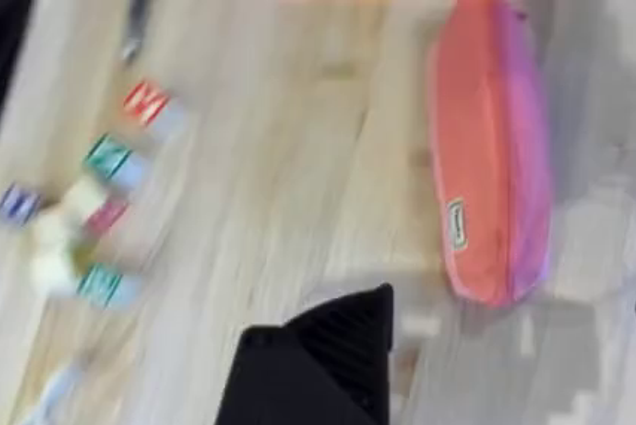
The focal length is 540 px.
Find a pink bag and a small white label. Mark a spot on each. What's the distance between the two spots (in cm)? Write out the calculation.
Pink bag: pixel (489, 114), depth ≈ 36.3 cm
Small white label: pixel (455, 208), depth ≈ 39.3 cm
Offset in the image plane ≈ 6.2 cm
Depth offset = 39.3 - 36.3 = 3.0 cm
Straight-line distance = √(offset in the image plane² + depth offset²) = √(6.2² + 3.0²) = 6.9 cm
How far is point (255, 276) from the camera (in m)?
0.452
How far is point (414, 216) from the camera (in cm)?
44.7
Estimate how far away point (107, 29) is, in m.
0.489
